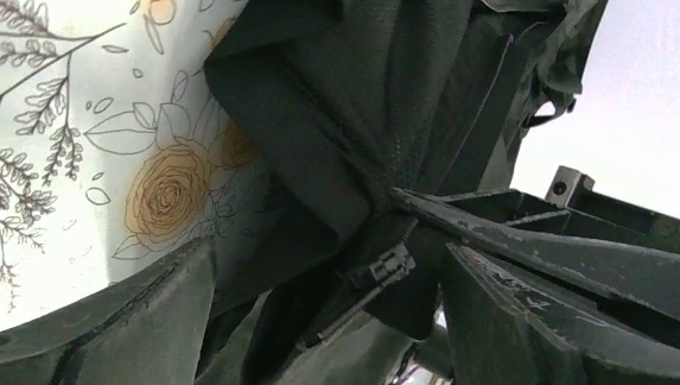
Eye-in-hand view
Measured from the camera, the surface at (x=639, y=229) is 19.4cm away.
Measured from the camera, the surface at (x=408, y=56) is 22.4cm away.
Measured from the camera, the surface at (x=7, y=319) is 14.3cm away.
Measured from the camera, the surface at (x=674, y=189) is 75.9cm away.
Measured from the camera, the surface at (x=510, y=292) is 10.3cm away.
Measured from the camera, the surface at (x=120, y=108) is 14.9cm away.
